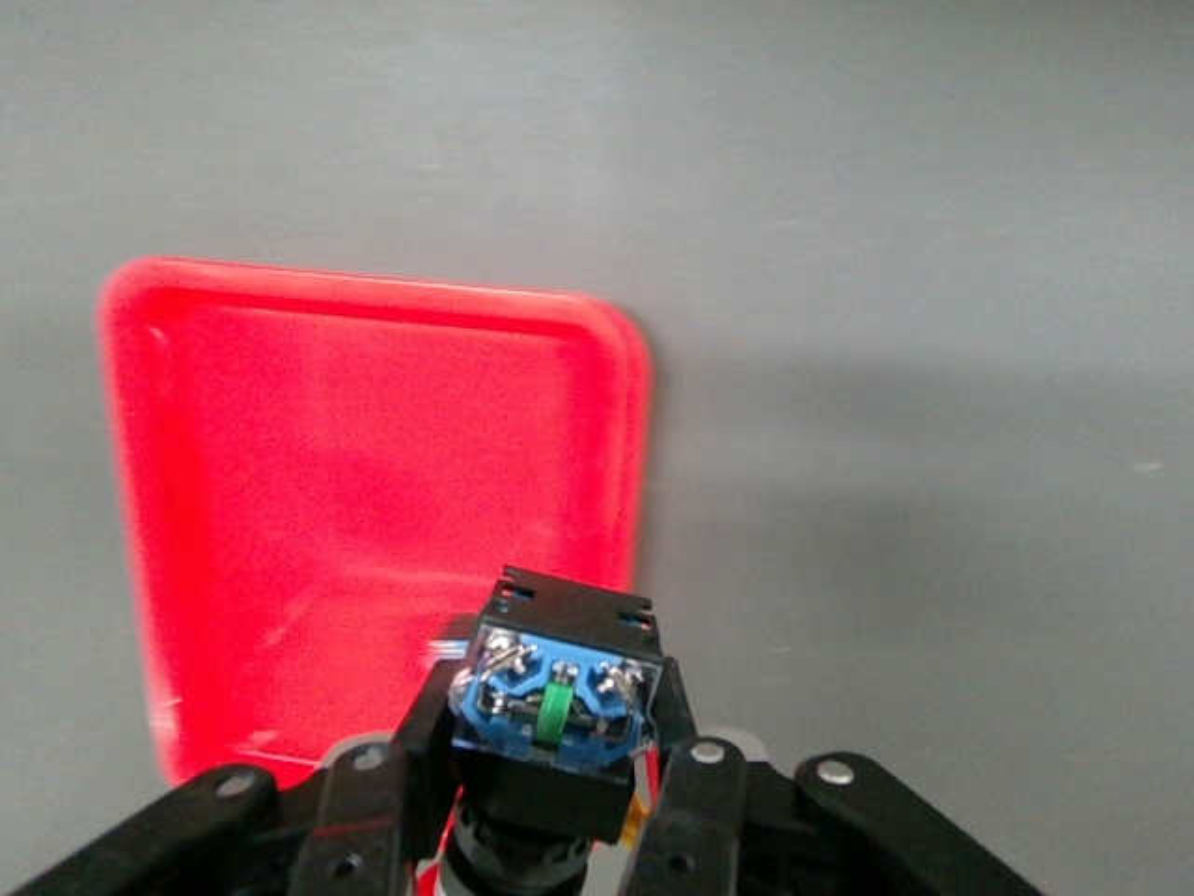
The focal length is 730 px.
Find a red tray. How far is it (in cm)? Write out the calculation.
Position in the image: (346, 447)
Opposite edges: (127, 519), (635, 528)
Size in the image = sqrt((635 - 127)^2 + (528 - 519)^2) = 508 px
Real size ≈ 27.1 cm
Distance = focal length * real size / size in the image = 730 * 27.1 / 508 = 38.9 cm
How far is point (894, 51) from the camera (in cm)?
30.4
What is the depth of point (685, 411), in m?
0.362
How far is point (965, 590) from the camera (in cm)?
37.6
